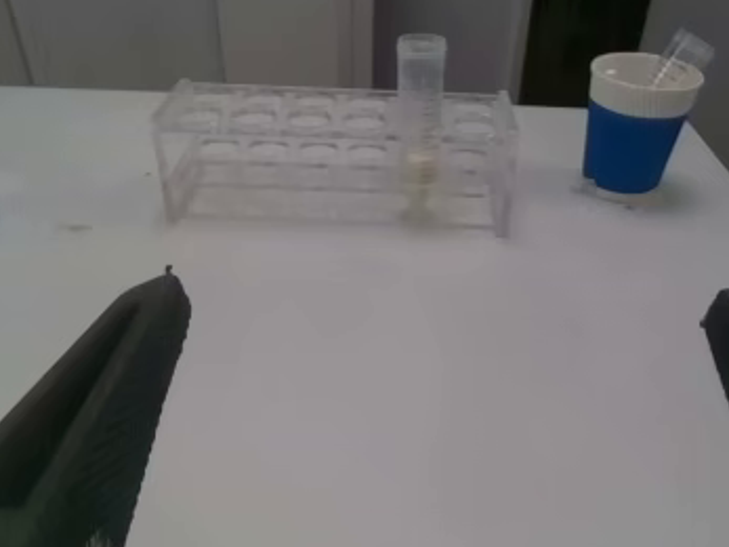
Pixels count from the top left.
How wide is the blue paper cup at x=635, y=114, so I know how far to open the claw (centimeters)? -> 6.4
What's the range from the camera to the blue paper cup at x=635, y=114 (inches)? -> 18.5
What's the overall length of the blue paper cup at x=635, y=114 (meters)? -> 0.103
